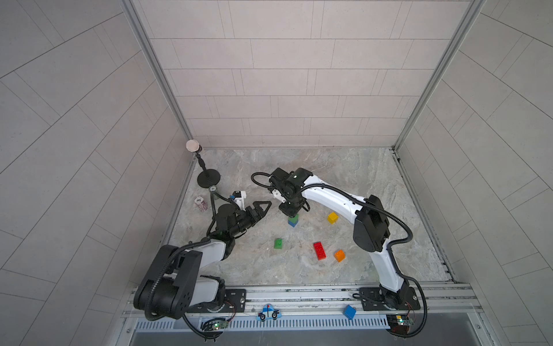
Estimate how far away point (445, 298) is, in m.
0.749
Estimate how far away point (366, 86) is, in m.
0.968
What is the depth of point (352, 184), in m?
1.055
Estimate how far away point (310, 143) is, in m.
1.214
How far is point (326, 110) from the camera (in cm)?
107.2
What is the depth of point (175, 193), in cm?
105.3
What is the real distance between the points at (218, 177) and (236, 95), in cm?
40.8
